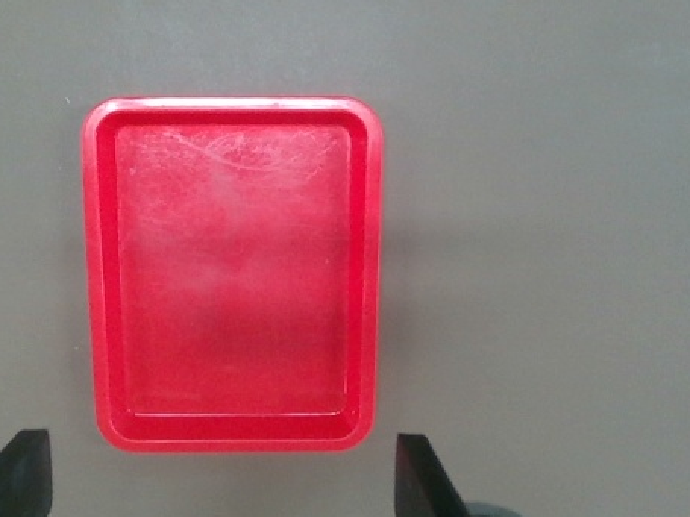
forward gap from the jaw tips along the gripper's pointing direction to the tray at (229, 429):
391 mm
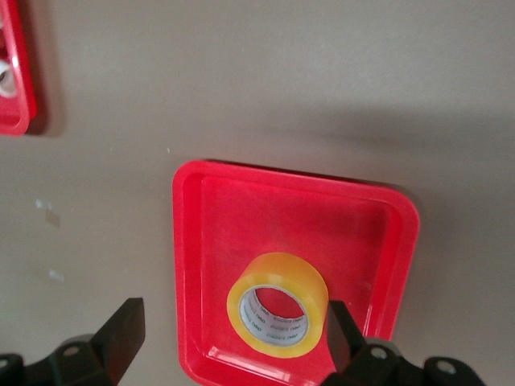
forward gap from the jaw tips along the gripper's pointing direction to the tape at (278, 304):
226 mm
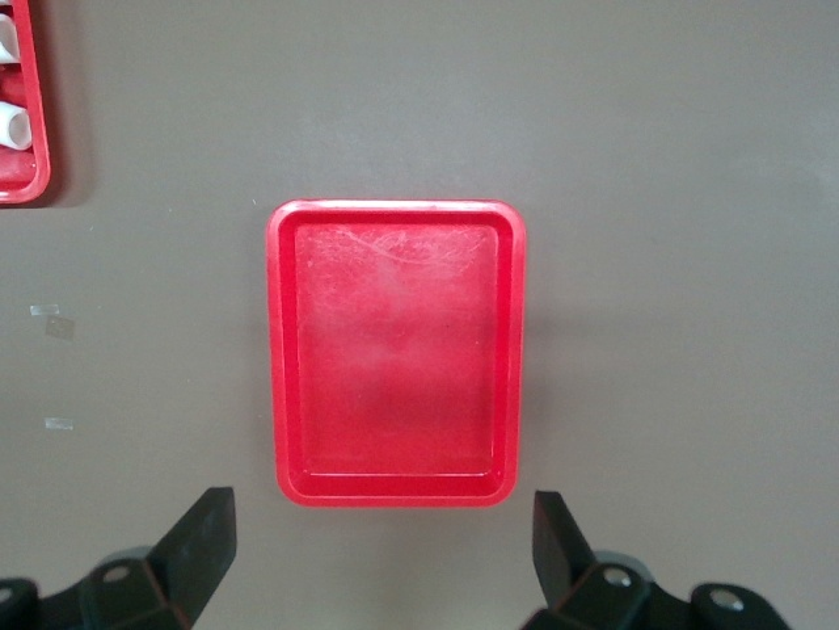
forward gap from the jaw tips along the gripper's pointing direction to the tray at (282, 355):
376 mm
